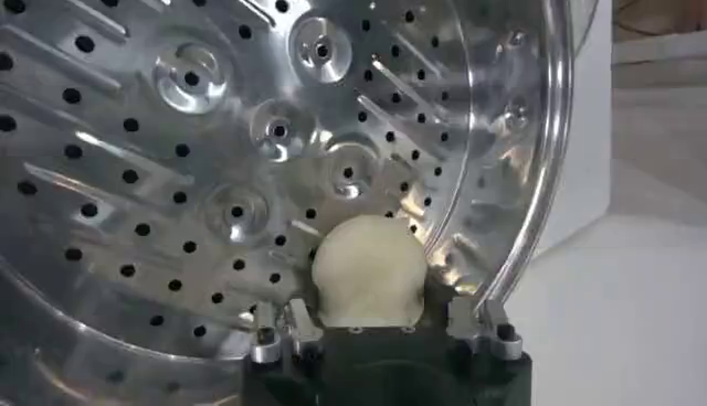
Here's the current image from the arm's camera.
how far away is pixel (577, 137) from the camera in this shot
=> 22 in
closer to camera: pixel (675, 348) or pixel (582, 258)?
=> pixel (675, 348)
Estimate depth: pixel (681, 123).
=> 34 in
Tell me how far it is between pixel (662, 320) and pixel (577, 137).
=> 11 in
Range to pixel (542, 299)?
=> 20 in
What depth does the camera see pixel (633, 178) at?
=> 28 in
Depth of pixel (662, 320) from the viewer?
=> 17 in
